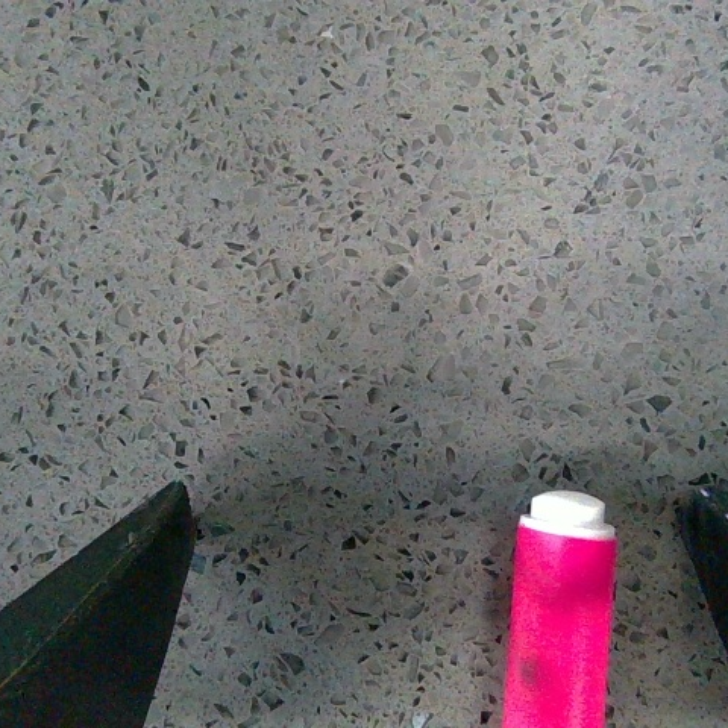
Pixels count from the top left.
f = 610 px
The displacement from the fingertips to the pink pen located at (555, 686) in the end-effector frame is 1.8 cm to the right, 1.6 cm down and 2.2 cm back.
